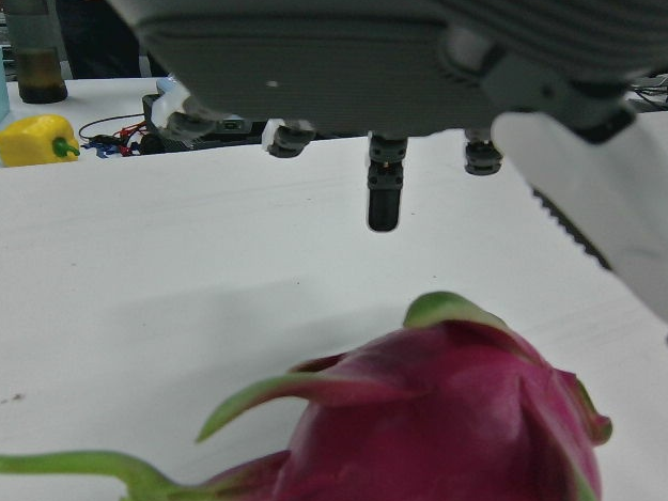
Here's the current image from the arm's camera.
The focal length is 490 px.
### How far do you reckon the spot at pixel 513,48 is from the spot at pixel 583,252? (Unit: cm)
~39.0 cm.

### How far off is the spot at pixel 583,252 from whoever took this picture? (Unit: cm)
~41.4 cm.

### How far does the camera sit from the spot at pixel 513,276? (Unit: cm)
~37.6 cm.

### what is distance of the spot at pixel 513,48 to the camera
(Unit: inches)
~2.8 in.

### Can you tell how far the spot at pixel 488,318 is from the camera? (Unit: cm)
~19.2 cm.

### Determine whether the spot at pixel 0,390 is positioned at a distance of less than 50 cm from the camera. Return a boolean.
True

